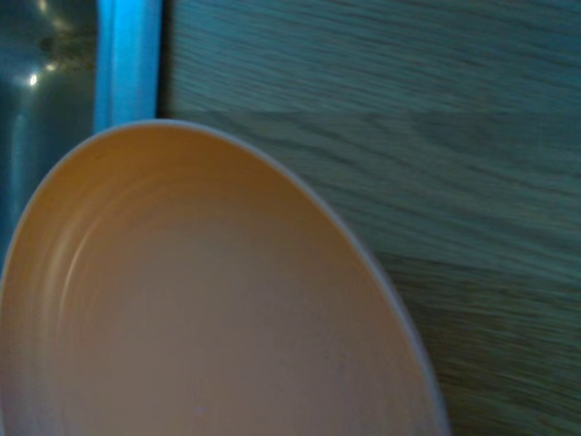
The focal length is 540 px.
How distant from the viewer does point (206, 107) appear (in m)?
0.262

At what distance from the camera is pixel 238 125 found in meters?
0.252
